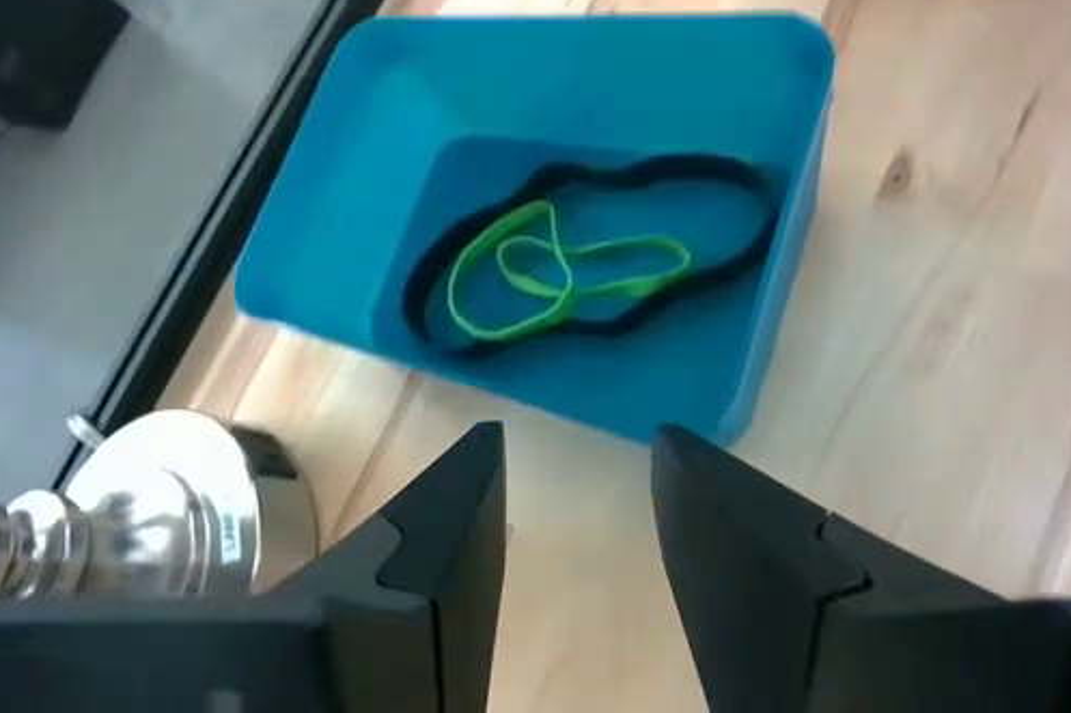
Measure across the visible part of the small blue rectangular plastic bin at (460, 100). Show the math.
Actual size ~ 13.6 cm
Opposite edges: (483, 385), (591, 17)
Apparent size = sqrt((591 - 483)**2 + (385 - 17)**2) = 384 px
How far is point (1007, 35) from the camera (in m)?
0.230
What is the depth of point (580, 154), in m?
0.285
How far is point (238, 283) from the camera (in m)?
0.251
